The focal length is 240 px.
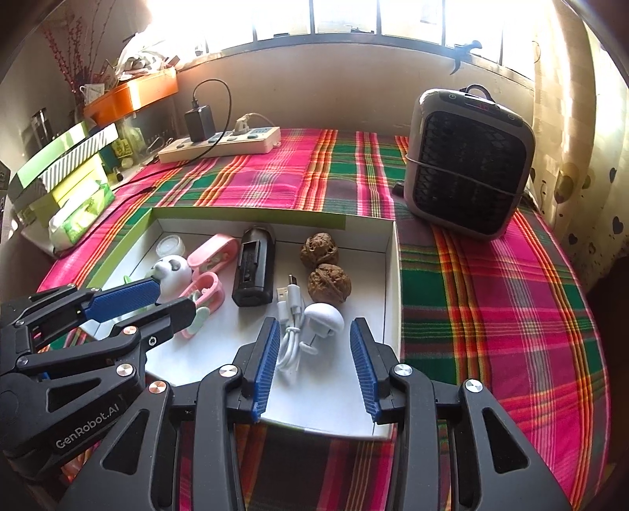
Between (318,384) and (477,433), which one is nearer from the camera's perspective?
(477,433)

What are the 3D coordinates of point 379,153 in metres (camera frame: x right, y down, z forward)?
(0.106, -0.175, 0.346)

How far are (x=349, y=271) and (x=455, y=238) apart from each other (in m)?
0.118

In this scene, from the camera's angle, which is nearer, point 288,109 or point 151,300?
point 151,300

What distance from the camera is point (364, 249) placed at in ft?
0.644

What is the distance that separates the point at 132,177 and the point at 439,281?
22.31 inches

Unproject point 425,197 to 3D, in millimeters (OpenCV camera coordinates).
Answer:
(105, -62, 200)

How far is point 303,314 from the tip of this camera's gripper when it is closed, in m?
0.029

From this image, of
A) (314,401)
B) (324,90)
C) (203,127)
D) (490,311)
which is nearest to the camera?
(314,401)

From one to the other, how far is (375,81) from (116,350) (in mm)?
562

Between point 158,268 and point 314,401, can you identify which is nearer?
point 314,401

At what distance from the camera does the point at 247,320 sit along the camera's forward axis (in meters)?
0.162

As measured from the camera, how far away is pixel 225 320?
6.35 inches

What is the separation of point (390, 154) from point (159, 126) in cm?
56.5

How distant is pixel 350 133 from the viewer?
0.418m

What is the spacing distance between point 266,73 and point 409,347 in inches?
22.99

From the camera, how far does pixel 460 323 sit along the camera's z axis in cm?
14.9

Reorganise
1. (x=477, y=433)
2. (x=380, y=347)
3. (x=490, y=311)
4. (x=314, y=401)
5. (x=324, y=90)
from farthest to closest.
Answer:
(x=324, y=90), (x=490, y=311), (x=314, y=401), (x=380, y=347), (x=477, y=433)

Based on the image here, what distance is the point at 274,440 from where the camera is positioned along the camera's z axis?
0.109 m

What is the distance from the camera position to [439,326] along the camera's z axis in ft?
0.491

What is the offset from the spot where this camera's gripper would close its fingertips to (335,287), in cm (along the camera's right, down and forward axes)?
(1.3, -2.2, 2.1)

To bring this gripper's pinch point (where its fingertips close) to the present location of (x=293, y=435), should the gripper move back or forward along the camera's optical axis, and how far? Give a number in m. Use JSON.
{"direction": "back", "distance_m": 0.019}

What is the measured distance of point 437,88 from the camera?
35.3cm

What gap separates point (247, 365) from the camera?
0.081m

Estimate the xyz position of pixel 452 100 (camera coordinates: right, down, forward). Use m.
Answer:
(0.111, -0.130, 0.135)

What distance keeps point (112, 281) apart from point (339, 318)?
206mm

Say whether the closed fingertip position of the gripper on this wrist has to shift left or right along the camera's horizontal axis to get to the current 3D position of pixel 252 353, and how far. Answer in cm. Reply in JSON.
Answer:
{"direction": "left", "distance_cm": 2.4}
